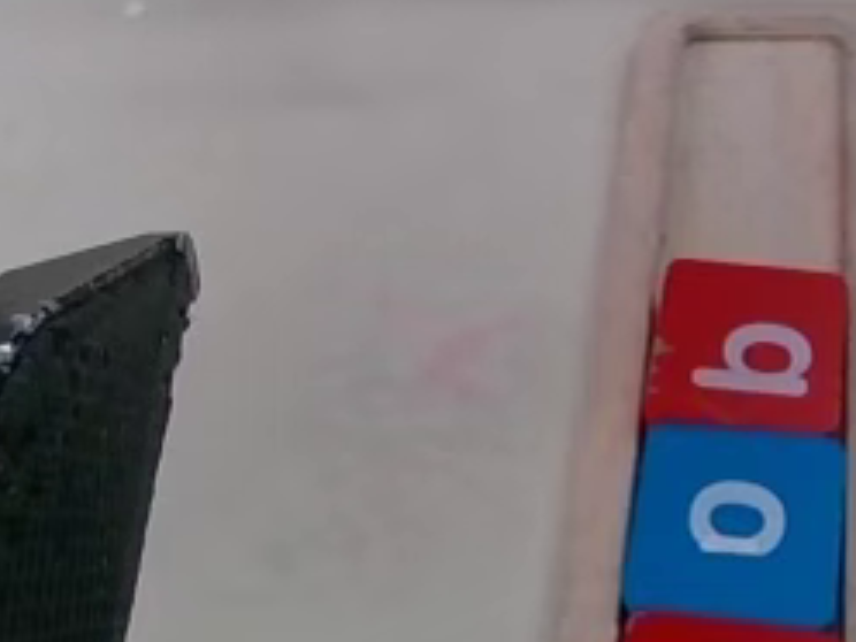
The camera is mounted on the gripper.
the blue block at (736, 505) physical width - 31 mm.
